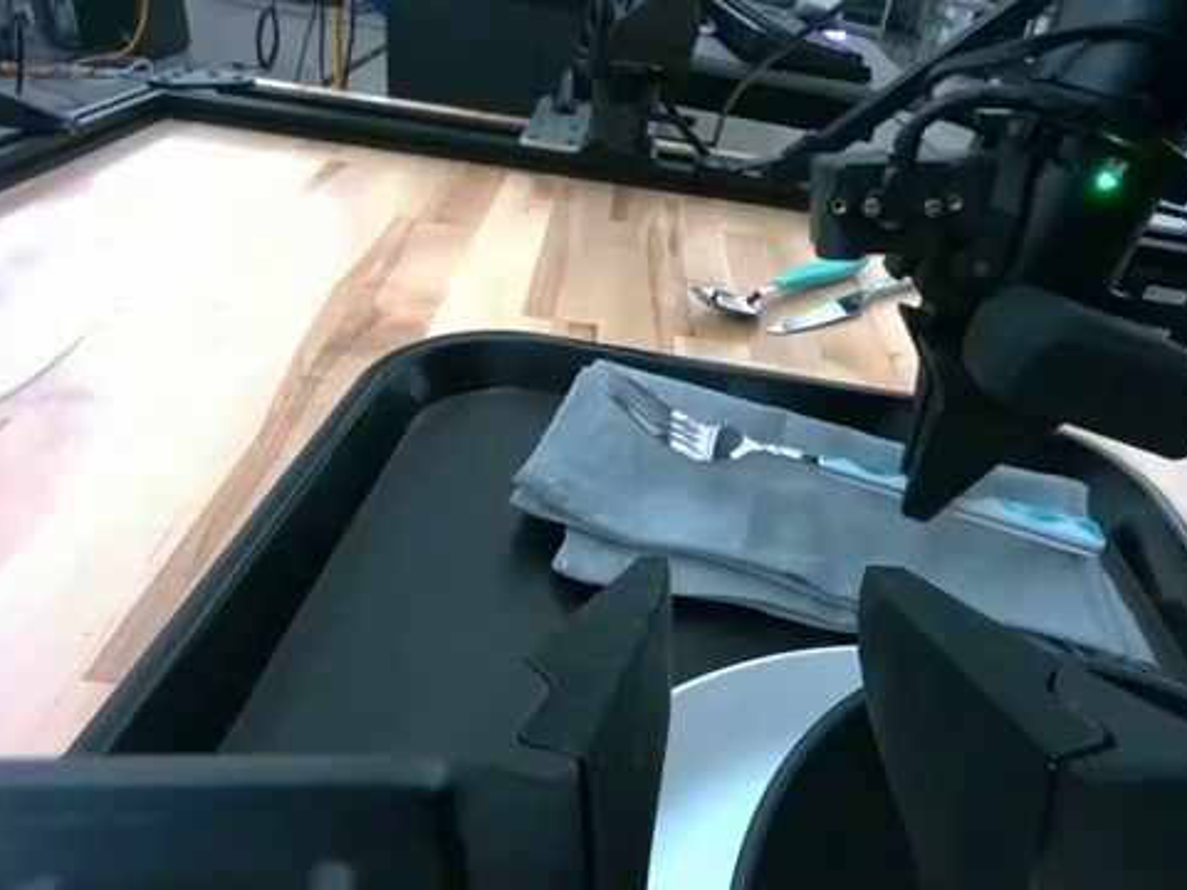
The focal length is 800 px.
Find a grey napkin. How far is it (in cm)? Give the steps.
Position in the image: (767, 532)
Opposite edges: (533, 456), (1123, 604)
Span in pixels = sqrt((1123 - 533)**2 + (604 - 456)**2) = 608 px
True span ~ 23.9 cm
Depth = focal length * true span / span in pixels = 800 * 23.9 / 608 = 31.4 cm
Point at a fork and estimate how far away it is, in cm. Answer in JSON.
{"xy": [706, 443], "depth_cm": 35.7}
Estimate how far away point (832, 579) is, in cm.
29.9
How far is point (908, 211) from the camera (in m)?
0.263
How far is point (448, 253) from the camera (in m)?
0.506
